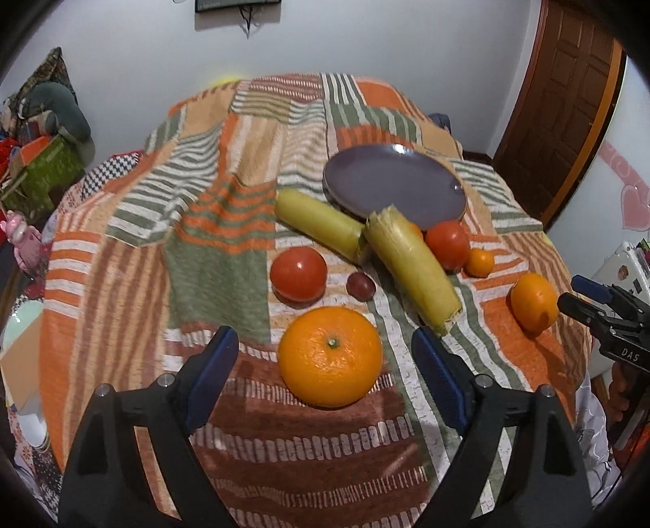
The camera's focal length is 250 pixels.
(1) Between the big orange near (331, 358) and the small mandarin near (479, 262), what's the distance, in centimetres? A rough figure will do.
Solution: Close to 18 cm.
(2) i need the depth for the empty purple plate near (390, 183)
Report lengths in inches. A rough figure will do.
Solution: It's 13 in away.
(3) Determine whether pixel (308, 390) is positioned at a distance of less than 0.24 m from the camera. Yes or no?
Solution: yes
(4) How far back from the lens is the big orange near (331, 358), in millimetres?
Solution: I'd say 131 mm.
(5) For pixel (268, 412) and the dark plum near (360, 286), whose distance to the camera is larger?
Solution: The dark plum near (360, 286) is further.
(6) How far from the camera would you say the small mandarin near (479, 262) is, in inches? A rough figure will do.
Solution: Estimated at 9 in.
